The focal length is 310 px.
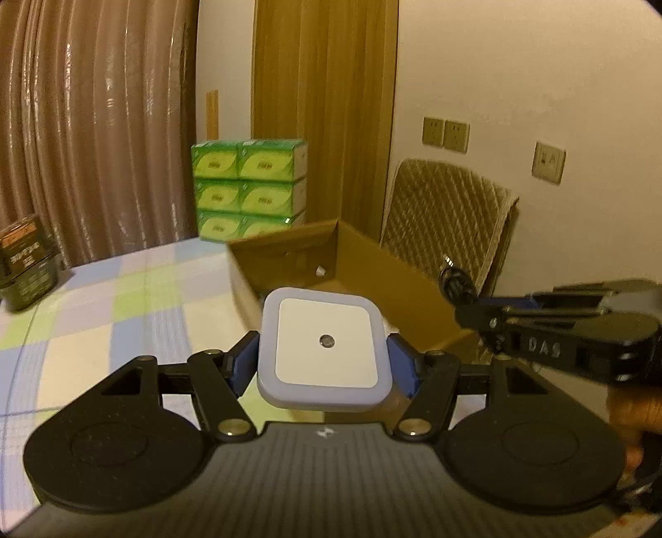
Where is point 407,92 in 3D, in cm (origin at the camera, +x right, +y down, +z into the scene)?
(26.3, -55.2, 86.3)

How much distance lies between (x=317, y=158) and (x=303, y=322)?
783 millimetres

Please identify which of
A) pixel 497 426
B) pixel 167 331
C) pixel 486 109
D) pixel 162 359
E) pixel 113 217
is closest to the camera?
pixel 497 426

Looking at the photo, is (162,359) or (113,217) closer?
(162,359)

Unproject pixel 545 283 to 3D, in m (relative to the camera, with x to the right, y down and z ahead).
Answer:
(0.563, 0.051, 0.645)

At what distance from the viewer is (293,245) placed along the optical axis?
0.517 meters

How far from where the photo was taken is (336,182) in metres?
0.929

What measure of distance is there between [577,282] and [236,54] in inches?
42.50

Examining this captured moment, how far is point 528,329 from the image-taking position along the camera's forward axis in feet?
0.507

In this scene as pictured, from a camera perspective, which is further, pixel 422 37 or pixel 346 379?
pixel 422 37

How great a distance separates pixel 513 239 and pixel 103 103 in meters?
1.680

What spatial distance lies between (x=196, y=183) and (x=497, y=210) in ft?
2.380

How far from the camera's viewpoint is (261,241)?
0.485 metres

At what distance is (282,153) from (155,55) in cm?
109.3

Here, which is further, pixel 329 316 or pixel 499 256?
pixel 499 256

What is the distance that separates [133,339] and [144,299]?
0.111 metres

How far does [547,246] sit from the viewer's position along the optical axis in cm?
62.3

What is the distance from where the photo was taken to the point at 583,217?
522 millimetres

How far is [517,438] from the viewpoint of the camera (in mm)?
49

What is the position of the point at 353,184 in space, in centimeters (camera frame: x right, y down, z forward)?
(9.0, -25.4, 97.5)

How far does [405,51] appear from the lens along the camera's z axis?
2.651ft

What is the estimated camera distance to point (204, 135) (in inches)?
44.05

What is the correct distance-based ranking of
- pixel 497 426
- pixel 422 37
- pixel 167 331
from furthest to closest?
1. pixel 422 37
2. pixel 167 331
3. pixel 497 426
